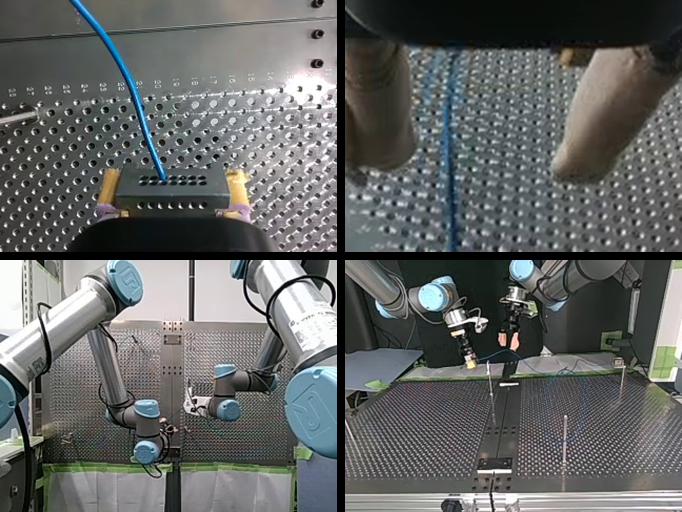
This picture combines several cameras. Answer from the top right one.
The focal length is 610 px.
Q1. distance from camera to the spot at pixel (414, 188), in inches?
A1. 19.8 in.

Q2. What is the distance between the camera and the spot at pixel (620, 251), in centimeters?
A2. 49.6 cm.

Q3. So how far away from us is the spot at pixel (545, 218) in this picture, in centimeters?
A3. 50.8 cm.

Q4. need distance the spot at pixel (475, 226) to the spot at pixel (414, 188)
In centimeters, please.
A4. 6.1 cm.

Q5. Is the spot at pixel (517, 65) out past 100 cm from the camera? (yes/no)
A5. No.

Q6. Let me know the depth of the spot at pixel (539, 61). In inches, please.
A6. 27.7 in.

